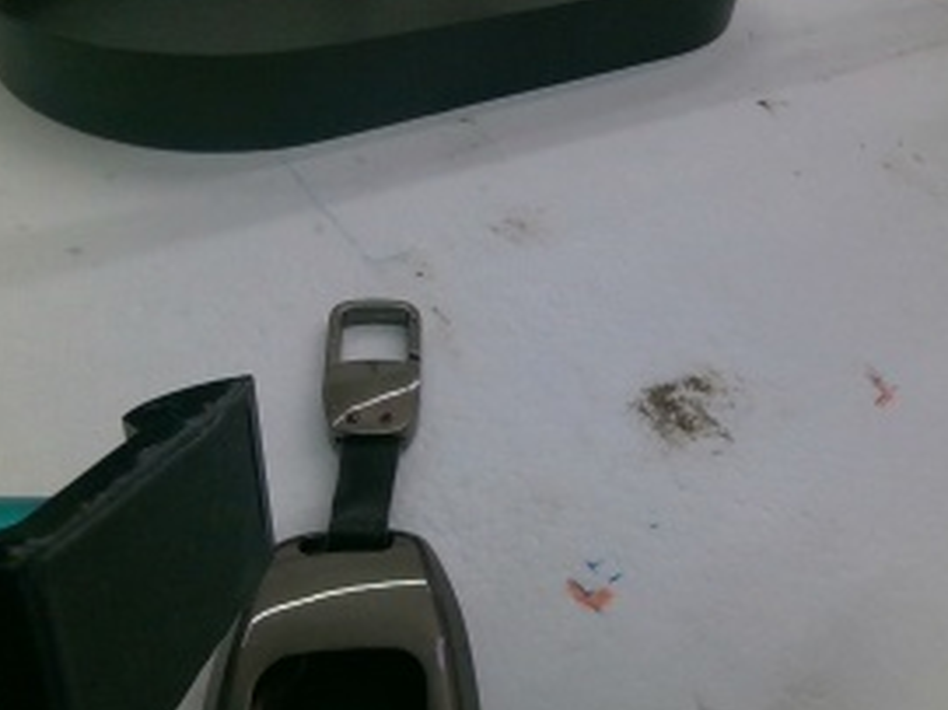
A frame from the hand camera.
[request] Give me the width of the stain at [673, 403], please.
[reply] 20 millimetres
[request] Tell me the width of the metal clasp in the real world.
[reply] 20 millimetres
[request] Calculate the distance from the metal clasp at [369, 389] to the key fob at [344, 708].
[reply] 67 millimetres
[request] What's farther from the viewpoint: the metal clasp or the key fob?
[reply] The metal clasp
